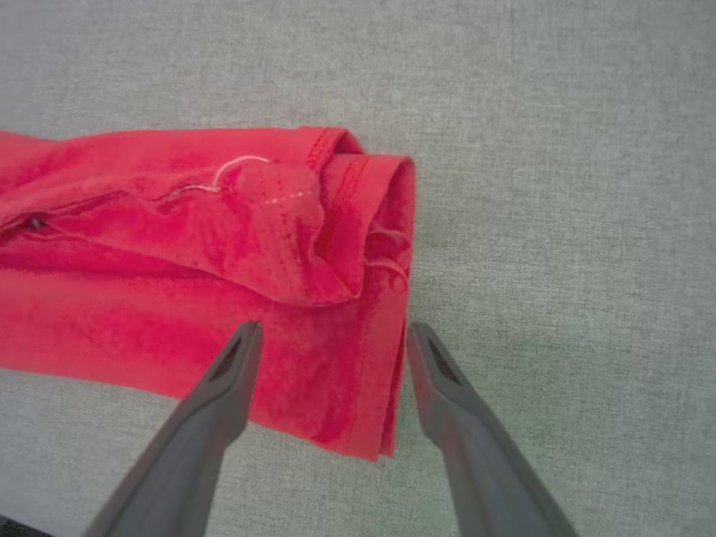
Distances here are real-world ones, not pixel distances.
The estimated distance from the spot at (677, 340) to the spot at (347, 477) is 5.5 inches.
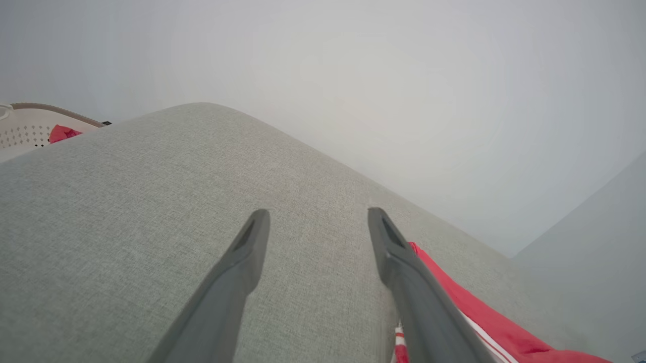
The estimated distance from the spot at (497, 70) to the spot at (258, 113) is 23.7 inches.
